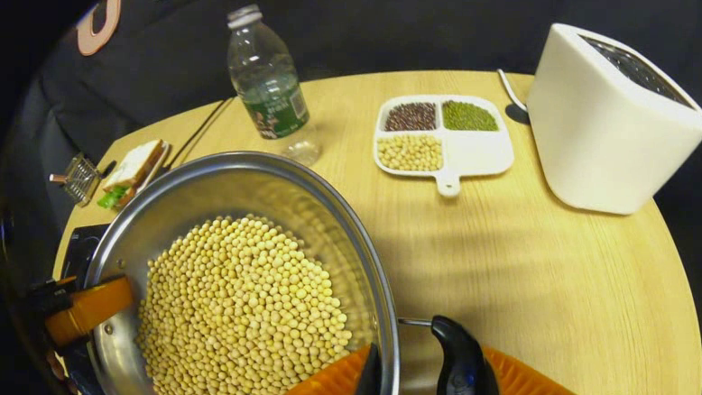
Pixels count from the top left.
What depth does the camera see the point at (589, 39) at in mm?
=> Around 208 mm.
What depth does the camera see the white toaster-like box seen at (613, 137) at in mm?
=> Around 154 mm.
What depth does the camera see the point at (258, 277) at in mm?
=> Around 213 mm.
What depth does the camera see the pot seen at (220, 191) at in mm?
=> Around 228 mm.
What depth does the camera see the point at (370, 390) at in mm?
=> Around 92 mm.
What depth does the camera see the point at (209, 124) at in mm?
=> Around 516 mm.
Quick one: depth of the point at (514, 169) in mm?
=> About 291 mm.
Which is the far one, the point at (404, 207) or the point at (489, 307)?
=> The point at (404, 207) is the farther one.
